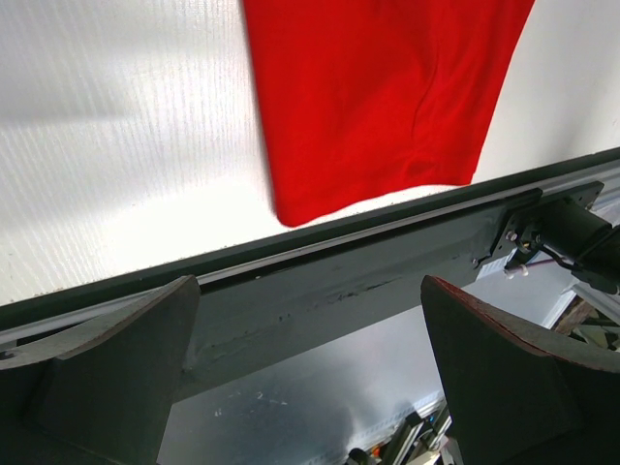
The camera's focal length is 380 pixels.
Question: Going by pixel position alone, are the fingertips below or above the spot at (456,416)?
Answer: Above.

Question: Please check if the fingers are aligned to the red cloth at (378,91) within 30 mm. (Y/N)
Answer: N.

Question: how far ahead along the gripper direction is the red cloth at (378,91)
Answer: Roughly 14.9 cm.

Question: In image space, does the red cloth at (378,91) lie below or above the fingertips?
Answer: Above.

